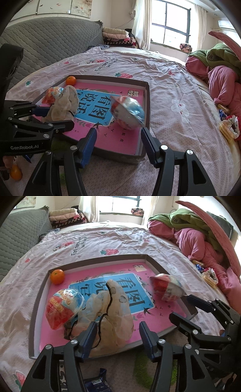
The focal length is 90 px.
> Could you estimate how far the wrapped snack ball seen at (128, 113) is from the camera?
A. 5 inches
B. 44 inches
C. 22 inches
D. 11 inches
A. 5 inches
> Which one's nearer, the point at (74, 56) or the point at (168, 80)?
A. the point at (74, 56)
B. the point at (168, 80)
B. the point at (168, 80)
> Give me the depth of the point at (48, 131).
A. 3 inches
B. 6 inches
A. 3 inches
> I'd like to know the distance between the wrapped snack ball seen at (128, 113) and the point at (74, 56).
A. 62 inches
B. 33 inches
B. 33 inches
> The point at (64, 105) or the point at (173, 63), which one's closer?
A. the point at (64, 105)
B. the point at (173, 63)
A. the point at (64, 105)
> Pick the nearer of the point at (156, 163) and the point at (79, 142).
A. the point at (156, 163)
B. the point at (79, 142)
A. the point at (156, 163)
> How far are the point at (48, 131) and the point at (173, 63) from each other?
A. 74 inches
B. 34 inches
B. 34 inches
